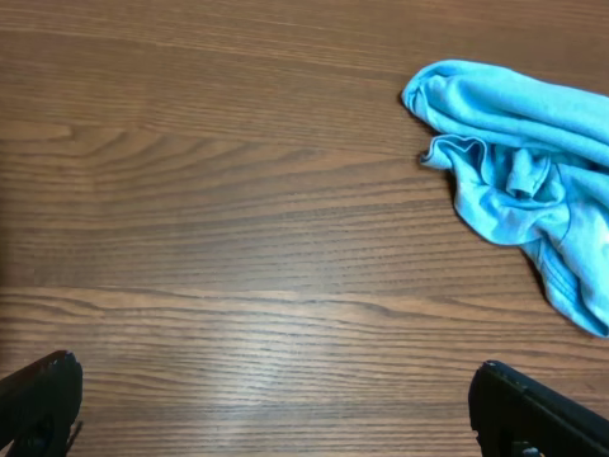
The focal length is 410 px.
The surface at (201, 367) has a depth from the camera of 0.257 m.
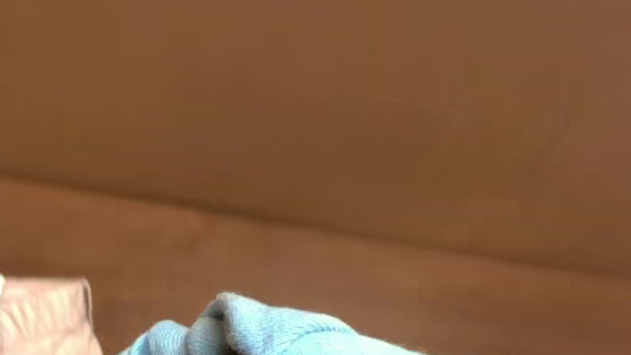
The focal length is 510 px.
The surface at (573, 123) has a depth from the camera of 0.651 m.
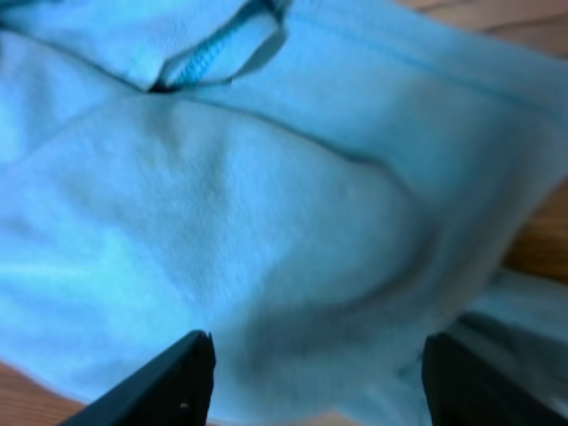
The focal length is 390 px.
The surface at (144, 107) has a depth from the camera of 0.138 m.
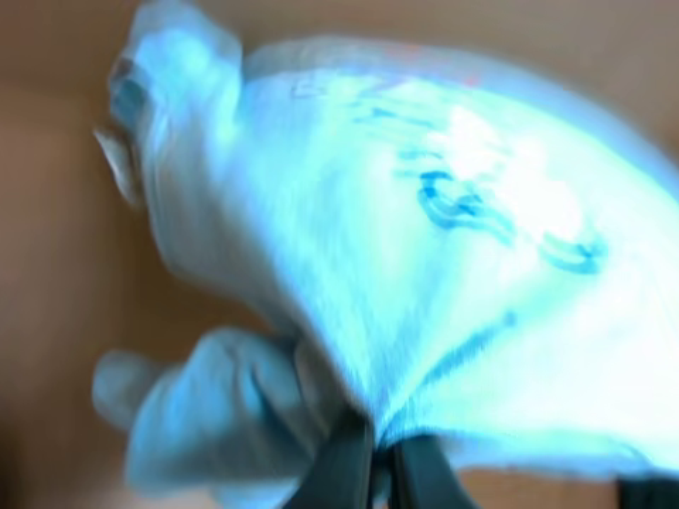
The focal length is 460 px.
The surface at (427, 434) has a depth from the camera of 0.073 m.
